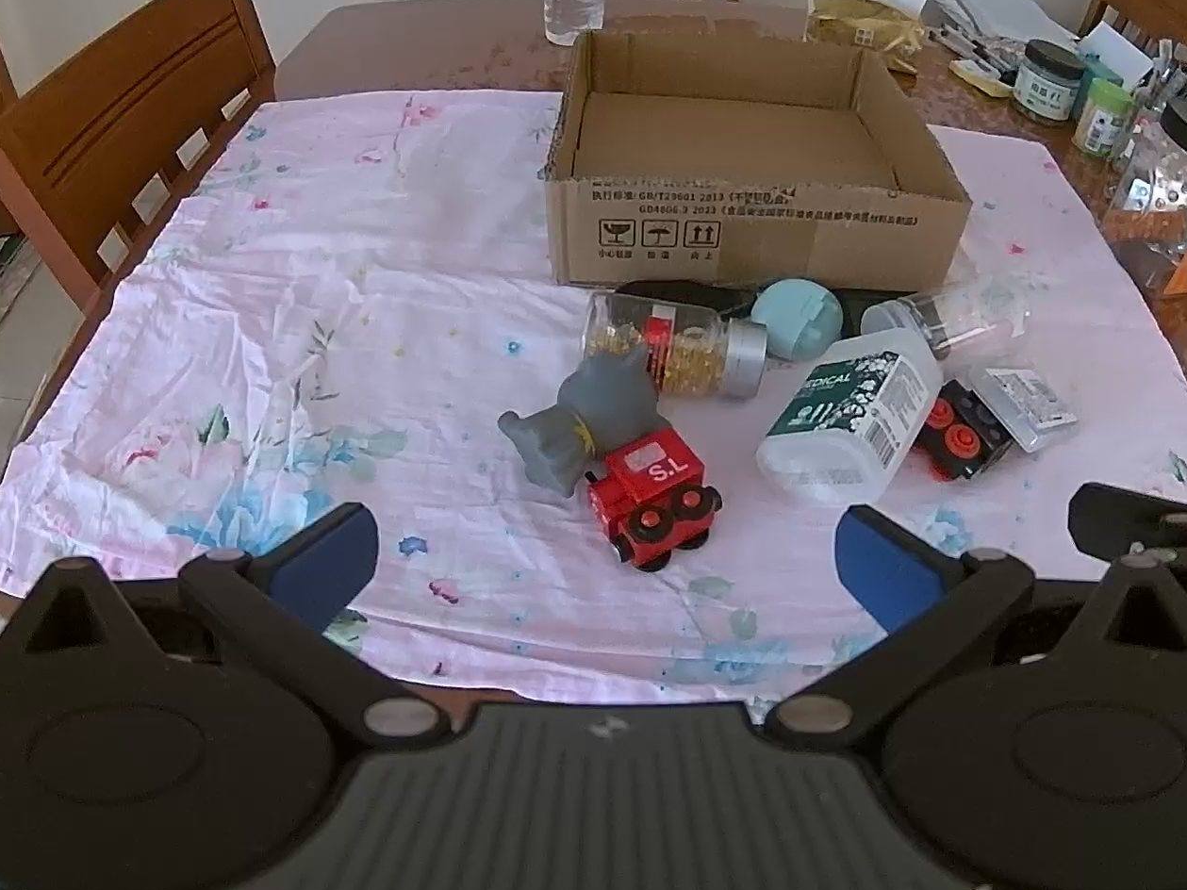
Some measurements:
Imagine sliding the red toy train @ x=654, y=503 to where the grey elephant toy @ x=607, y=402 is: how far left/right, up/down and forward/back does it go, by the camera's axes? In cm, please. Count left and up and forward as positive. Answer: (2.0, 4.3, 1.7)
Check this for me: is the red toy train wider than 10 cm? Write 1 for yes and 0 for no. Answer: 0
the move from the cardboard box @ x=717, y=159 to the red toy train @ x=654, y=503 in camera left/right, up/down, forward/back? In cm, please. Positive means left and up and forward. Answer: (6.2, -20.5, -21.2)
